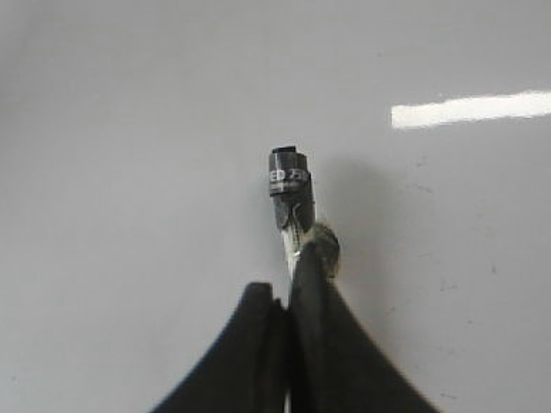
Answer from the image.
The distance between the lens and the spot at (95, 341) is 399 millimetres.
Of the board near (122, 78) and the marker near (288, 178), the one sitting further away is the board.
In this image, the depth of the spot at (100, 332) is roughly 398 millimetres.
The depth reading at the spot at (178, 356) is 393 millimetres.
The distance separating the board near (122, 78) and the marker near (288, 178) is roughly 124 millimetres.
